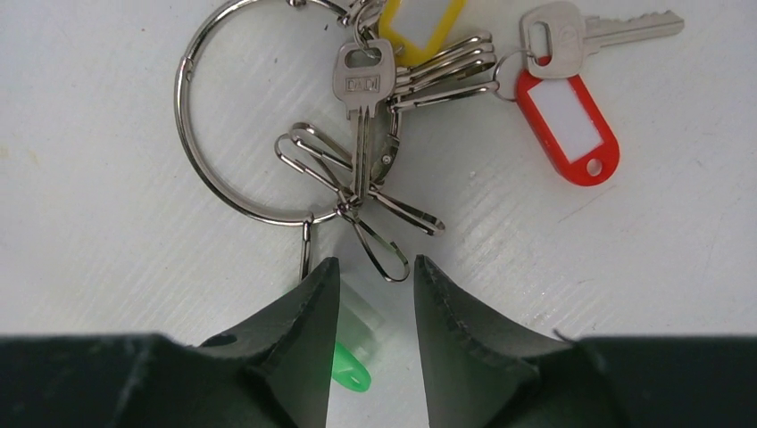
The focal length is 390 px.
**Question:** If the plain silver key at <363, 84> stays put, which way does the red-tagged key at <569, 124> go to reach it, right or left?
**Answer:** Left

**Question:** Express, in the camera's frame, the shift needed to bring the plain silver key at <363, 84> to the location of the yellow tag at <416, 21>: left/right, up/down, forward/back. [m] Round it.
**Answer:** 0.02 m to the right, 0.02 m up, 0.00 m back

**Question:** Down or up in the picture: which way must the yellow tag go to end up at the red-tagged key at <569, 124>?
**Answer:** Down

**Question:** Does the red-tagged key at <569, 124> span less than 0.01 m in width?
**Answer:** No

